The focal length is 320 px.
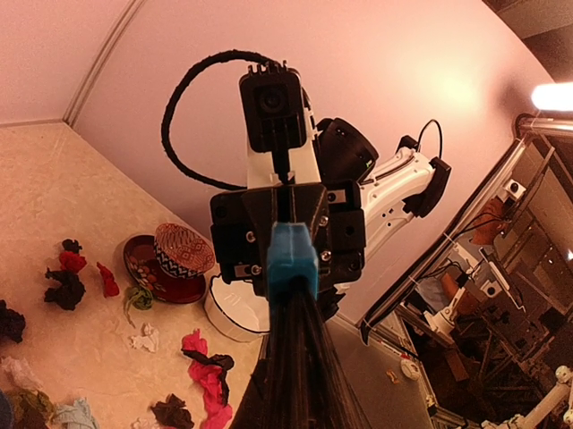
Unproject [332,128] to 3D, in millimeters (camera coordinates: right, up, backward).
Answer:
(46, 89, -314)

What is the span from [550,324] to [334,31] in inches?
135.70

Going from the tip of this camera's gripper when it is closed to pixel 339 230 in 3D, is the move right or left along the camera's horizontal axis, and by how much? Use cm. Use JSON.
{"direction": "right", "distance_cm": 3.3}

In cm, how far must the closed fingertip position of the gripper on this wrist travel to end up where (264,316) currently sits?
50.5

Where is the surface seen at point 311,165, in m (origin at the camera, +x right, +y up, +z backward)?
(0.016, 0.033, -0.209)

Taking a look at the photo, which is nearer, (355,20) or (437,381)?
(355,20)

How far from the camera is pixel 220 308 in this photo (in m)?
0.478

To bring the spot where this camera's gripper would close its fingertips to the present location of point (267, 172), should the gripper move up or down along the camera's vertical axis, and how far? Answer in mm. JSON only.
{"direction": "up", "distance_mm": 79}

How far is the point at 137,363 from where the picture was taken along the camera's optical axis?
0.338 m

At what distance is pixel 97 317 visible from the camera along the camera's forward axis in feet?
1.148

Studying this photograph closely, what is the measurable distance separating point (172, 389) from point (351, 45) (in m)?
0.749

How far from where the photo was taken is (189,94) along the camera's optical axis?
706 millimetres

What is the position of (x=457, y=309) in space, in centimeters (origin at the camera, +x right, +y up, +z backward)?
(76.8, -42.8, -124.9)

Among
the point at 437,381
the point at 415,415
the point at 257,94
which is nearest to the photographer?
the point at 257,94

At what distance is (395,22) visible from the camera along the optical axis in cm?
62.7

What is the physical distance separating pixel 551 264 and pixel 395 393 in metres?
3.838

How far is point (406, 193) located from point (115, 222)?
0.507 meters

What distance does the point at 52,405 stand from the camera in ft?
0.662

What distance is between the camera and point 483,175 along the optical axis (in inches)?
27.95

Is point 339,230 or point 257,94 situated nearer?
point 257,94

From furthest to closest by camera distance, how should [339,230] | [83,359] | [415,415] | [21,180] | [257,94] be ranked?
1. [415,415]
2. [21,180]
3. [83,359]
4. [339,230]
5. [257,94]

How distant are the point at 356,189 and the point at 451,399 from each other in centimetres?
294.7

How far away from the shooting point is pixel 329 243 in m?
0.196

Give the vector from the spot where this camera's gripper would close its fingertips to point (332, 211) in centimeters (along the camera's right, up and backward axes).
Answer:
(2.9, 5.3, -11.3)

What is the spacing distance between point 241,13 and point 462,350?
4.012 m

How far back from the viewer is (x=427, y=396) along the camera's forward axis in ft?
2.367

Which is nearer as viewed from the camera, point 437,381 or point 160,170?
point 160,170
